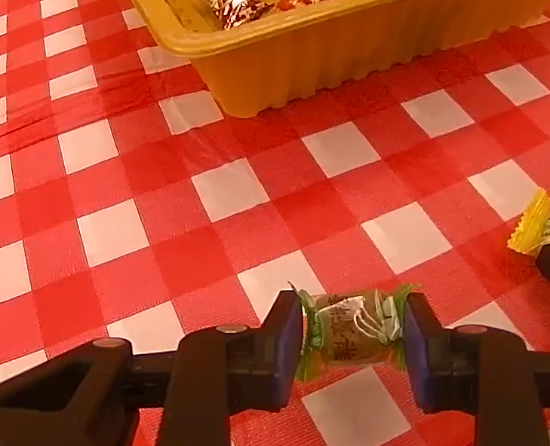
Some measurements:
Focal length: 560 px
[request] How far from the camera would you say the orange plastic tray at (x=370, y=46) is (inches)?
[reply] Roughly 10.3 inches.
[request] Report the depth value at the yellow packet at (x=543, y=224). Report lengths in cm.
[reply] The yellow packet at (x=543, y=224) sits about 20.6 centimetres away.
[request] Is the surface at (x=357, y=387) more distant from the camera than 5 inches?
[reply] Yes.
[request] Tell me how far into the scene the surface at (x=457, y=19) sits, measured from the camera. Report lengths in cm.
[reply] The depth is 27.3 centimetres.
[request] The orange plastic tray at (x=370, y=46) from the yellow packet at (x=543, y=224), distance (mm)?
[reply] About 121 millimetres.
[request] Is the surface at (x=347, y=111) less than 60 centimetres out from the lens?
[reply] Yes.
